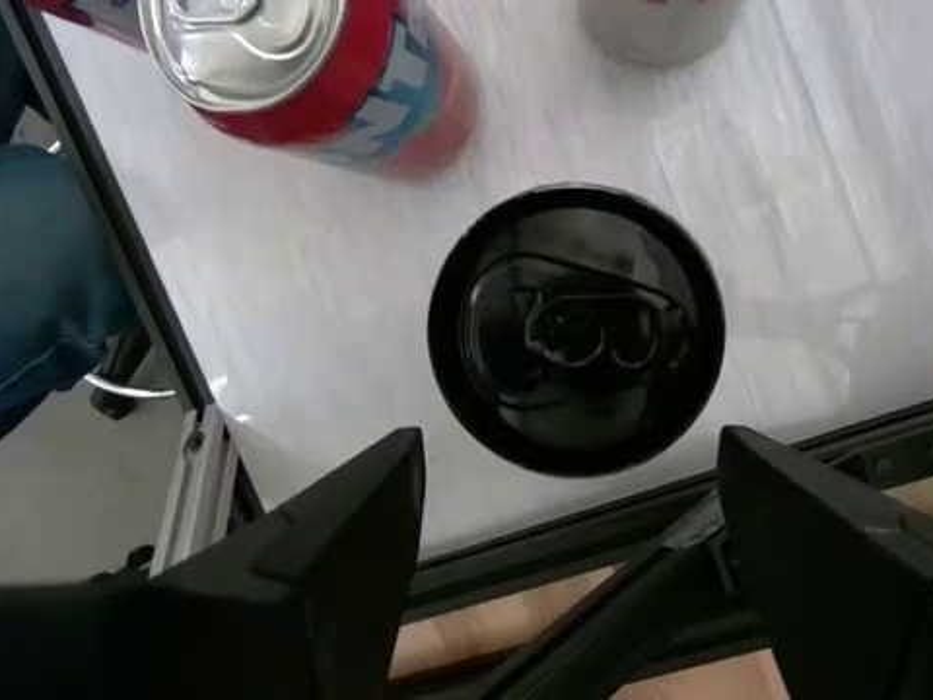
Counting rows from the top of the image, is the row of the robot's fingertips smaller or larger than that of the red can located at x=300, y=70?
larger
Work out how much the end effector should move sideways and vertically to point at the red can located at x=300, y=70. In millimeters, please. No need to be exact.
left 63 mm, up 65 mm
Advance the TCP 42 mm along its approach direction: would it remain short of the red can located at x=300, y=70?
yes
